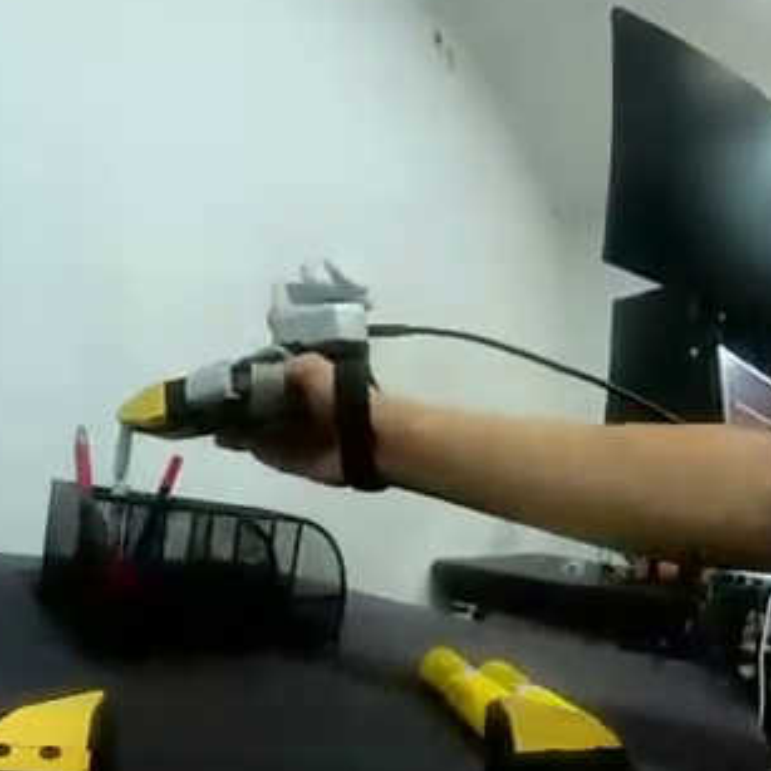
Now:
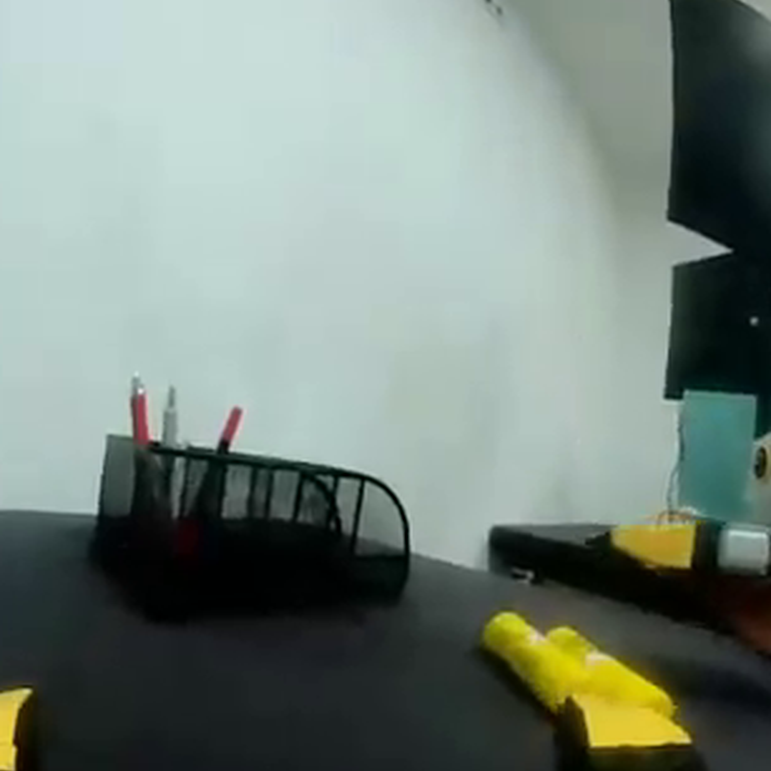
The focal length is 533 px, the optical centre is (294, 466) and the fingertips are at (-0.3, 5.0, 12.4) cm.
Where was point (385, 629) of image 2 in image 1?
[325, 663]
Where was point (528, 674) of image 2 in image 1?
[463, 706]
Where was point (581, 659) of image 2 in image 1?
[513, 689]
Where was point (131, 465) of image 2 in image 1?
[76, 509]
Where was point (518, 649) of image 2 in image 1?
[453, 682]
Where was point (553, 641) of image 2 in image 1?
[486, 674]
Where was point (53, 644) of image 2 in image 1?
[9, 679]
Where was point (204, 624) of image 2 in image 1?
[148, 659]
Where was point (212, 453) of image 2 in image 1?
[153, 498]
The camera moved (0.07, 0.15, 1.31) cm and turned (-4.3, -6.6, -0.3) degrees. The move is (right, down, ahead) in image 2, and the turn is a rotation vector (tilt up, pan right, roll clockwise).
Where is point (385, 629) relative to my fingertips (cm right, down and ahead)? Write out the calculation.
Match in image 1: (325, 663)
Lens distortion: small
Corrected for the turn = (325, 663) rotated by (4.3, 6.6, 0.3) degrees = (385, 621)
Disparity in y = 621 - 629 = -8 px, too small to triangulate
Depth by eye ~ 35.9 cm
Right of the camera ~ 6.4 cm
Down from the camera ~ 11.4 cm
Offset = (right, down, depth) - fingertips = (6.4, 11.4, 35.9) - (-0.3, 5.0, 12.4) = (6.7, 6.4, 23.5) cm
Between the fingers? no
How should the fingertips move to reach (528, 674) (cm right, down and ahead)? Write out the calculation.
Match in image 1: (463, 706)
Lens distortion: too large to triangulate
Depth by eye ~ 26.1 cm
Right of the camera ~ 13.1 cm
Down from the camera ~ 11.6 cm
Offset = (right, down, depth) - fingertips = (13.1, 11.6, 26.1) - (-0.3, 5.0, 12.4) = (13.4, 6.6, 13.7) cm
Between the fingers? no
